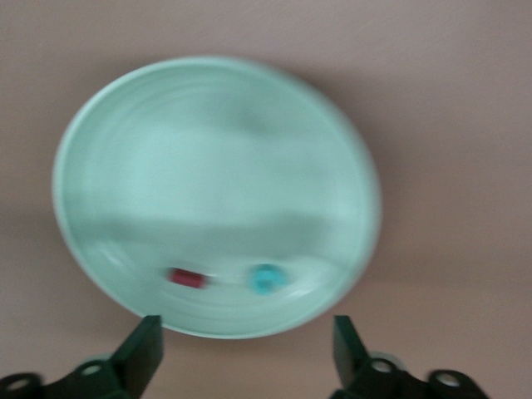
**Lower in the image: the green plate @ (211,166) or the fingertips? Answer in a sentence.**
The fingertips are lower in the image.

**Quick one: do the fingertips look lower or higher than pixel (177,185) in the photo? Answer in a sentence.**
The fingertips are lower in the photo.

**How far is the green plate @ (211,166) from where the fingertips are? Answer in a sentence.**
From the end effector fingertips to the green plate it is 103 mm.

